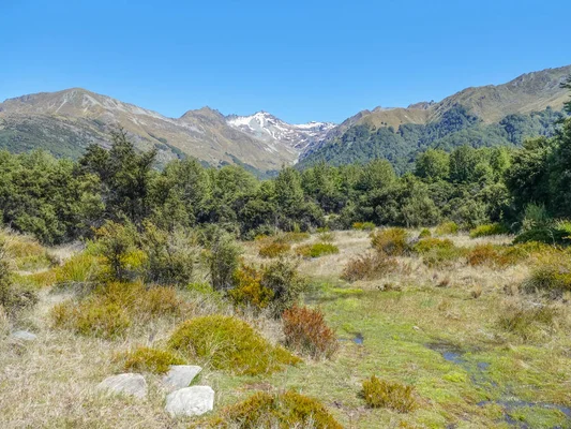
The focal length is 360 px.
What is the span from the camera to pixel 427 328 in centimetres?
757

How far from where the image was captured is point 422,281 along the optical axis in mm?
11511

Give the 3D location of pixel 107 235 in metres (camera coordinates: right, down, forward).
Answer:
(-4.04, 0.47, 8.11)

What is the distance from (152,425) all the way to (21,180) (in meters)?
27.1

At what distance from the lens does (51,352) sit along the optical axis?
464cm

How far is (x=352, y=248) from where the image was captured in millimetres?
19310

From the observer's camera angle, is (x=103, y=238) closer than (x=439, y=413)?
No

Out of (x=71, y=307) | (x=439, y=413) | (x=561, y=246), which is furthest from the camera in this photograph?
(x=561, y=246)

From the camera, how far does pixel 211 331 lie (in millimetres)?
5359

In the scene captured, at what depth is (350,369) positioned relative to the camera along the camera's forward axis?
527cm

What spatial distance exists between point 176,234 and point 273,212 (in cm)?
4253

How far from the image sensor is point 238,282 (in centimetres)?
902

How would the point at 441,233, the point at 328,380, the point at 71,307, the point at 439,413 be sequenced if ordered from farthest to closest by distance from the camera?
1. the point at 441,233
2. the point at 71,307
3. the point at 328,380
4. the point at 439,413

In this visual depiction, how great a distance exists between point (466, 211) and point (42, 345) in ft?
92.9

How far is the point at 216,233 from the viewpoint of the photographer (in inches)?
383

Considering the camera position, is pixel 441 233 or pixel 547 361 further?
pixel 441 233

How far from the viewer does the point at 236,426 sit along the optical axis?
10.6ft

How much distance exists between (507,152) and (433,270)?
61.9m

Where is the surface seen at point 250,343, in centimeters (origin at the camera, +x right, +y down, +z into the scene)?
(-52, 191, 529)

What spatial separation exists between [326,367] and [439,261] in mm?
9324

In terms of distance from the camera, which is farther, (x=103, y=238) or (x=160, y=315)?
(x=103, y=238)

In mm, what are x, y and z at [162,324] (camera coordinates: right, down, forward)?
(-2149, 1914, 6234)

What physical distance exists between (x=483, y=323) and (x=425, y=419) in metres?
4.72
